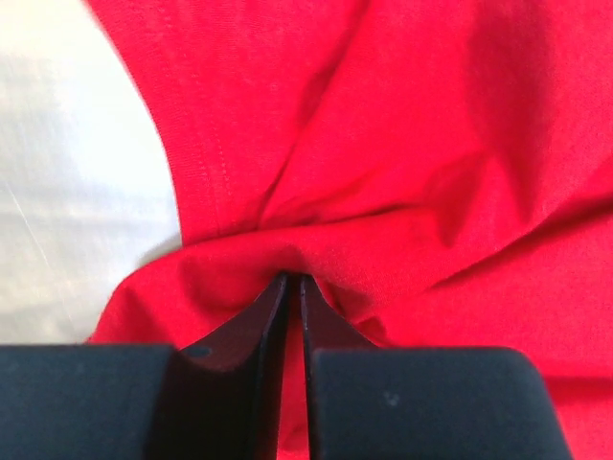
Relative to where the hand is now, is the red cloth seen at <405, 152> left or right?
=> right
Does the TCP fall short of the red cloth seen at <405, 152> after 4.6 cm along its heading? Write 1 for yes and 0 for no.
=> 0
